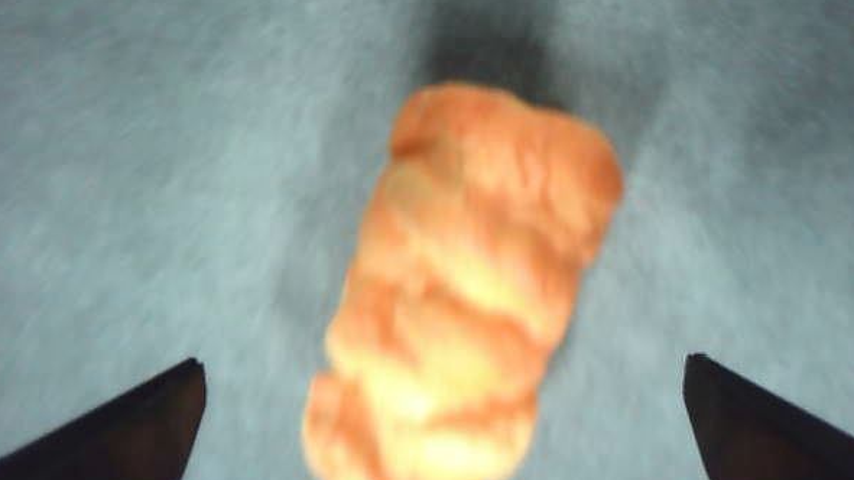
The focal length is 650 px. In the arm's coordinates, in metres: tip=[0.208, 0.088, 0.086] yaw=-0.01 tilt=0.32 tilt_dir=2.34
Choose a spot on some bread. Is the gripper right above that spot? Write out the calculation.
Bread: at (461, 353)
Going straight down, the gripper lands at: (468, 342)
Offset right in the picture ≈ -0.001 m
Offset up in the picture ≈ -0.003 m
Picture right, in the arm's axes = (cos(yaw), sin(yaw)) = (cos(-0.01), sin(-0.01)) = (1.000, -0.010)
Picture up, in the arm's axes = (-sin(yaw), cos(yaw)) = (0.010, 1.000)
Move = offset right · picture right + offset up · picture up = -0.001 · (1.000, -0.010) + (-0.003) · (0.010, 1.000) = (-0.001, -0.003) m
New position = tip + move = (0.208, 0.088) + (-0.001, -0.003) = (0.207, 0.085) m
Distance to move = √((-0.001)² + (-0.003)²) = 0.003 m
Lined up (within 0.02 m)? 0.003 < 0.02, so yes
